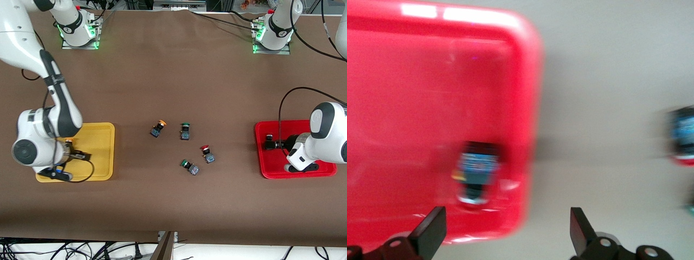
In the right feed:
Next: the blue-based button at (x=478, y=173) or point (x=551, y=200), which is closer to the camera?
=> The blue-based button at (x=478, y=173) is nearer.
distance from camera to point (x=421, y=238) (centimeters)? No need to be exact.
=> 11 cm.
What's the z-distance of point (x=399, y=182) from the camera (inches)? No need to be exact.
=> The camera is 10 in from point (x=399, y=182).
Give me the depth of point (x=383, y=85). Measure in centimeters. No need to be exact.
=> Roughly 20 cm from the viewpoint.
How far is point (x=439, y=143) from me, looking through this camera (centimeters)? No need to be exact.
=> Roughly 24 cm from the viewpoint.
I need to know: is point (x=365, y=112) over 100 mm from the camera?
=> Yes
